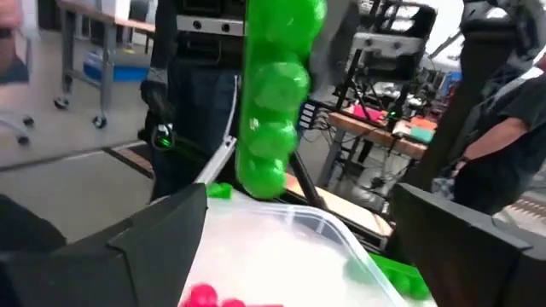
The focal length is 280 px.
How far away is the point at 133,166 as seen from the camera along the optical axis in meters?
2.417

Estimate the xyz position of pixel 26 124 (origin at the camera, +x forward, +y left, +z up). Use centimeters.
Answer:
(257.7, 227.7, 28.6)

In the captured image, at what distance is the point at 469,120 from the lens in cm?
38.7

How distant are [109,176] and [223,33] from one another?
234.4 cm

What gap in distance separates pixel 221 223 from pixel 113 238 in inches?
16.90

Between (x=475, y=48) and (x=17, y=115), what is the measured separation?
3.570m

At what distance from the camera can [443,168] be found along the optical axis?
414mm

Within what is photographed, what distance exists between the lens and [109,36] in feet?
9.979

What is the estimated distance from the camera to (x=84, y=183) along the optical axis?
2.014 metres

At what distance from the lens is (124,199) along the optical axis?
1959 mm

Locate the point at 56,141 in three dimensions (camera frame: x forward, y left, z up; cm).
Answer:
(243.9, 188.9, 11.9)

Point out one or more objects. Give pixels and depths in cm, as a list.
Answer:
- studded green block (275, 94): 11.6 cm

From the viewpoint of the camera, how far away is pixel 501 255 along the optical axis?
0.201 ft

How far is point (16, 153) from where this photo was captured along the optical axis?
2.148 metres

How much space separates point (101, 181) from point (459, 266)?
242.8 centimetres

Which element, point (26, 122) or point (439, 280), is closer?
point (439, 280)

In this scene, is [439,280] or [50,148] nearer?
[439,280]

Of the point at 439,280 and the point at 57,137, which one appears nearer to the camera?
the point at 439,280
